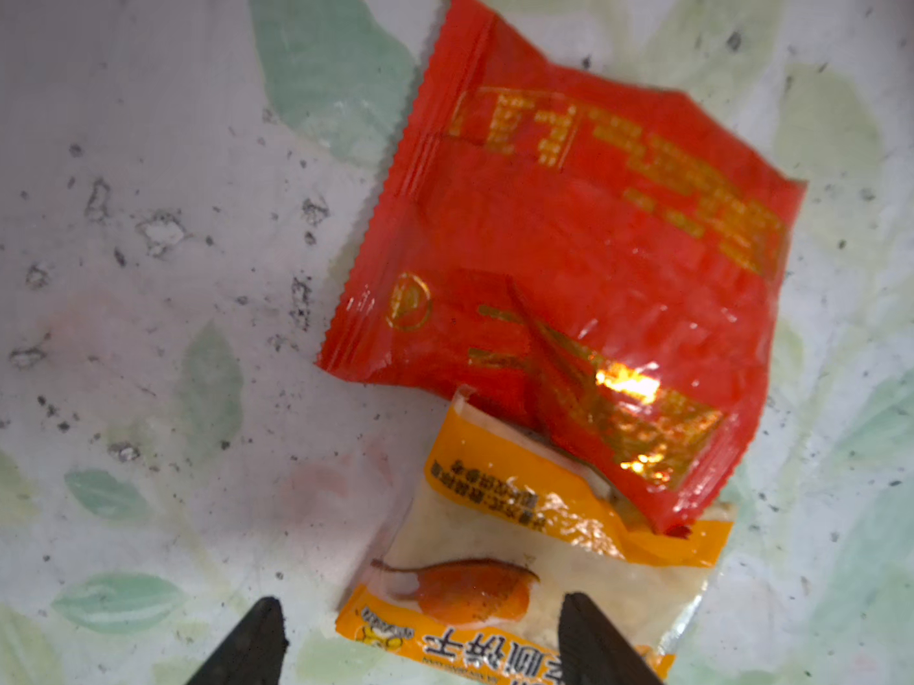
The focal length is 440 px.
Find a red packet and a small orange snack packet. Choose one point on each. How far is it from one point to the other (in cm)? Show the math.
Red packet: pixel (567, 273), depth ≈ 8.8 cm
Small orange snack packet: pixel (515, 533), depth ≈ 10.4 cm
Difference in the image plane ≈ 5.5 cm
Depth difference = 10.4 - 8.8 = 1.6 cm
Straight-line distance = √(difference in the image plane² + depth difference²) = √(5.5² + 1.6²) = 5.7 cm
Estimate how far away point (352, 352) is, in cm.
10.9
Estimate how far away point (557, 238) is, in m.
0.087
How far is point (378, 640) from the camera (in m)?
0.120
